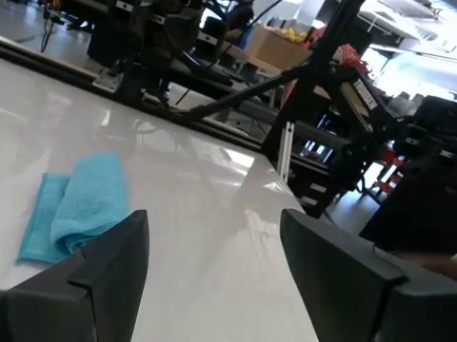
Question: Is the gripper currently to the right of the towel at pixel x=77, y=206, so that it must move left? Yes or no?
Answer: yes

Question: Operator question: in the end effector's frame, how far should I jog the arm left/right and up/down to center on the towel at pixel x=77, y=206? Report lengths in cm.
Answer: 10.8 cm to the left, 6.8 cm down

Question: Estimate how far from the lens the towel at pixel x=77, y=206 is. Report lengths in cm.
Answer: 27.8 cm

